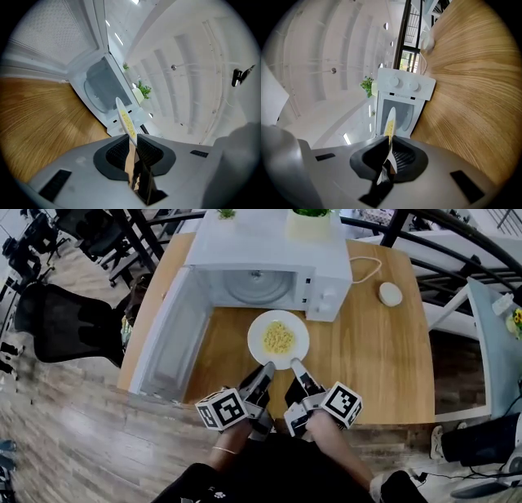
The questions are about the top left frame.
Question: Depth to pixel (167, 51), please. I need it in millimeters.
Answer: Around 1891 millimeters.

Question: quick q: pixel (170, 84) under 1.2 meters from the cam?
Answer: No.

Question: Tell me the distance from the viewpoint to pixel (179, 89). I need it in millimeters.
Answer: Around 2490 millimeters.

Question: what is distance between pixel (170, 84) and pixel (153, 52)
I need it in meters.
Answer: Around 1.89 meters.

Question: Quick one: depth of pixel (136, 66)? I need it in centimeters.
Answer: Around 403 centimeters.

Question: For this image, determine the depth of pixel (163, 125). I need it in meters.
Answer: Around 4.89 meters.

